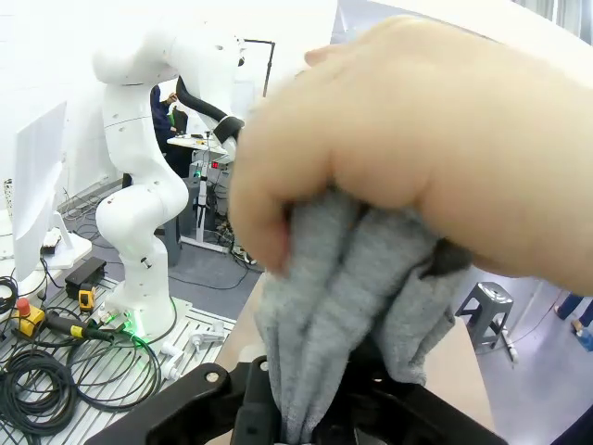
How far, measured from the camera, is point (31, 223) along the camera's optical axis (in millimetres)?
635

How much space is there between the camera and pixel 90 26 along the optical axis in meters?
2.164

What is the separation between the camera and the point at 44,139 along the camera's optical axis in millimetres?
697

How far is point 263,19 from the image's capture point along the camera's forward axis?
3.345 meters

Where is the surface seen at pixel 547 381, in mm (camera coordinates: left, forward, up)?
(-1719, 1684, -1041)

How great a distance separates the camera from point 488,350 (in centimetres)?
198.0

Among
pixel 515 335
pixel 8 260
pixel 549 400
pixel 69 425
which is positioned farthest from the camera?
pixel 515 335

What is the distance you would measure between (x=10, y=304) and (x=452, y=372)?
3.637 ft

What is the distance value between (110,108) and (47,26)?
2.291 metres

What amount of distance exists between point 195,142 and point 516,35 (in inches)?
141.34

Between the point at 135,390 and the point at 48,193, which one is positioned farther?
the point at 48,193

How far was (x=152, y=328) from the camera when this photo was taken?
2.524ft

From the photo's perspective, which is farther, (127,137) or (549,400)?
(549,400)

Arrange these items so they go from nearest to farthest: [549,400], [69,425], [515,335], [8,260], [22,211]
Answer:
[69,425]
[22,211]
[8,260]
[549,400]
[515,335]

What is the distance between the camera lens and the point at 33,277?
0.757m

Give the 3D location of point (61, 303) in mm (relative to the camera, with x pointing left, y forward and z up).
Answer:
(663, 767, -206)

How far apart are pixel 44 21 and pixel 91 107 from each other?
3.537 ft

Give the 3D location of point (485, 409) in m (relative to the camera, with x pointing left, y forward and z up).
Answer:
(-0.400, 0.564, -0.380)

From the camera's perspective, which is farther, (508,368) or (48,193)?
(508,368)

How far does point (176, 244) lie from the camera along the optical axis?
2234 millimetres

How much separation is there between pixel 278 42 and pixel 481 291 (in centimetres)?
332.1

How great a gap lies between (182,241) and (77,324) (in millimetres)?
2017

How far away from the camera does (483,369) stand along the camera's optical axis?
1804 millimetres
